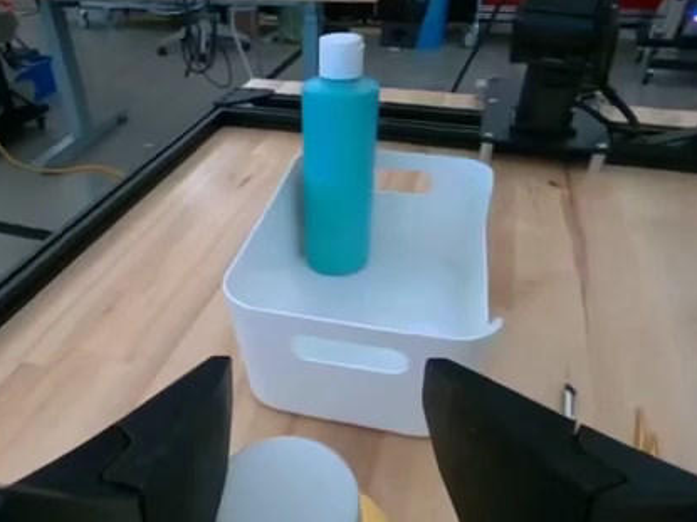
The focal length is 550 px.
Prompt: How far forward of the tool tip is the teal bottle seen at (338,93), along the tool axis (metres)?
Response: around 0.255 metres

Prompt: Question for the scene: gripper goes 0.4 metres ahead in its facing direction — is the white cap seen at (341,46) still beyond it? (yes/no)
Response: no

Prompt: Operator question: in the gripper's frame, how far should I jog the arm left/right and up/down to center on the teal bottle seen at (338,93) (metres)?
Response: right 0.023 metres / up 0.057 metres

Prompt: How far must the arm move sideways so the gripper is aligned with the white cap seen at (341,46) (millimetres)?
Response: right 25 millimetres

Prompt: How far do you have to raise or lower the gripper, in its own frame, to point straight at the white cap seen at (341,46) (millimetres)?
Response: up 83 millimetres

